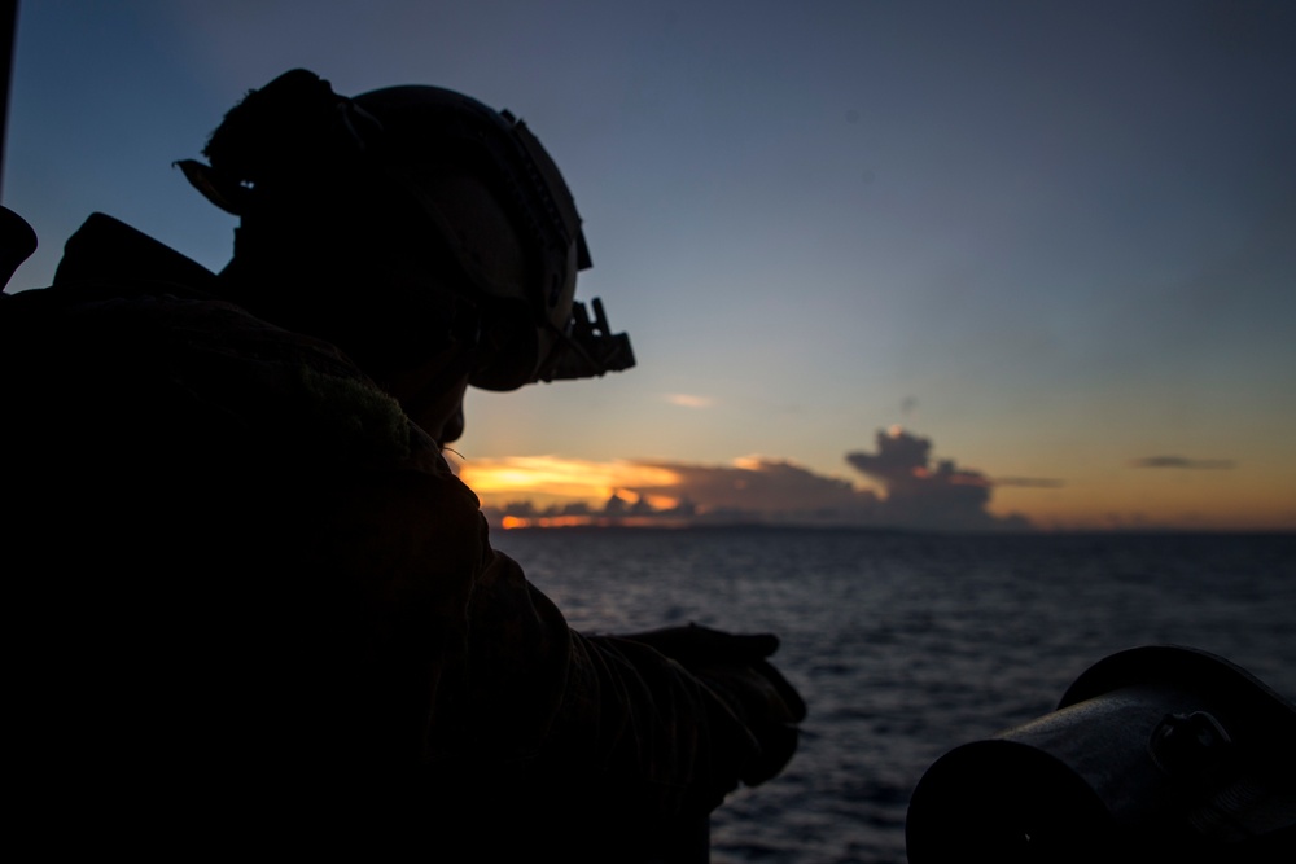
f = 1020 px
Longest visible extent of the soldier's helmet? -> 34.3 centimeters
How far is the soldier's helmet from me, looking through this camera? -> 72.7 centimeters
